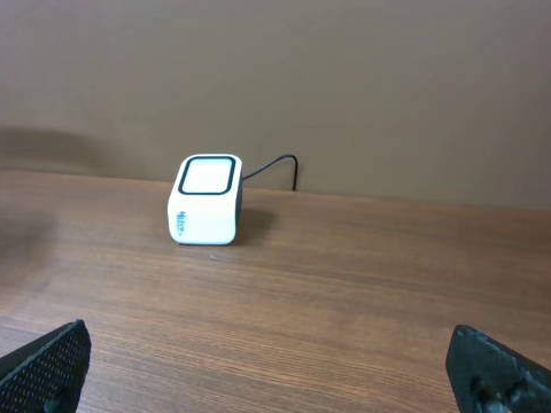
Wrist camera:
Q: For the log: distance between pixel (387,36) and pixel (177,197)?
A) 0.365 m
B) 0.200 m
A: A
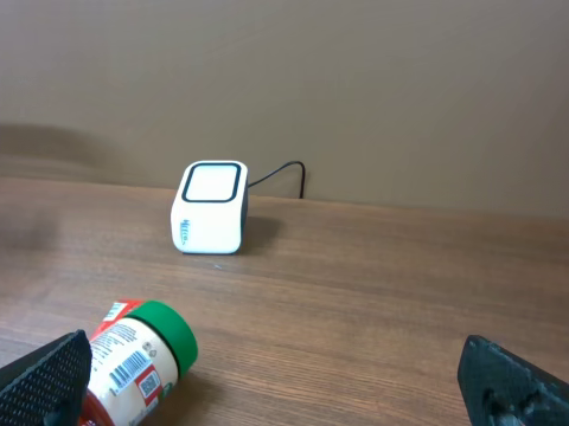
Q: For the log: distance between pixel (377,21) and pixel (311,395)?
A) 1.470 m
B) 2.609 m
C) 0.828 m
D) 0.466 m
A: D
